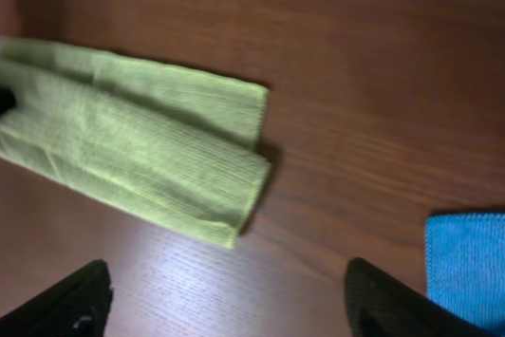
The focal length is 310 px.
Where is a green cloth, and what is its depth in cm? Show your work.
Position in the image: (134, 128)
Edges: (103, 202), (138, 59)
Span in the image = sqrt((138 - 103)^2 + (202 - 59)^2) = 147 px
Physical span ≈ 13.5 cm
Depth = focal length * physical span / span in the image = 310 * 13.5 / 147 = 28.5 cm
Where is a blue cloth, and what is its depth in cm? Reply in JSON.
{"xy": [477, 242], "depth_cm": 19.2}
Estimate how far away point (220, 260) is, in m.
0.26
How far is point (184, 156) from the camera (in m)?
0.26
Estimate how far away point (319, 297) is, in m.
0.23
